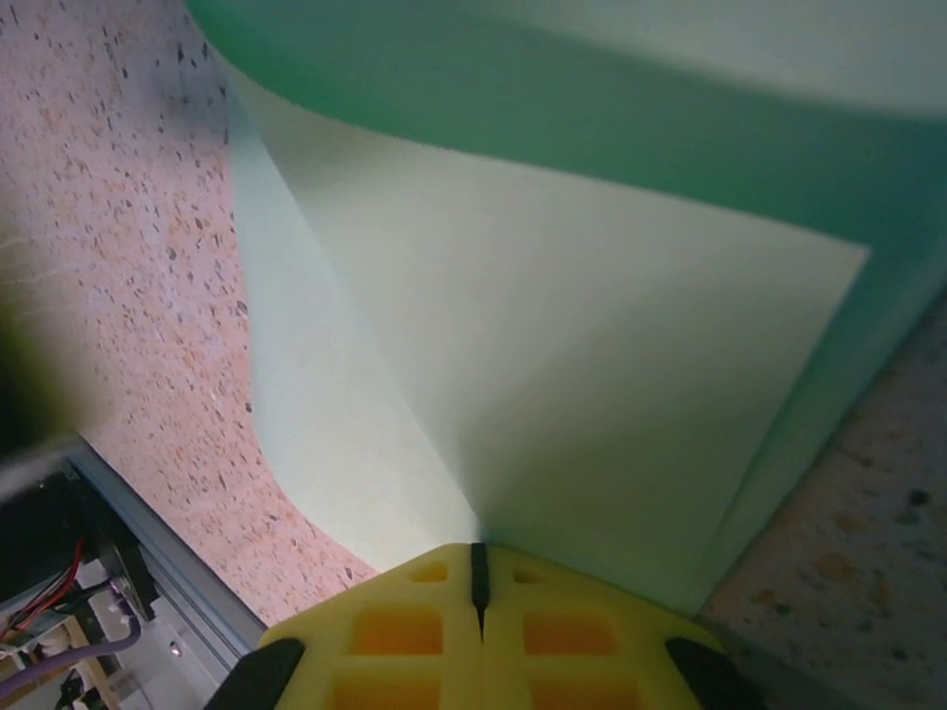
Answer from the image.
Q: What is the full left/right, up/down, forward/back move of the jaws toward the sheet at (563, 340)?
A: 0.009 metres to the right, 0.044 metres up and 0.005 metres back
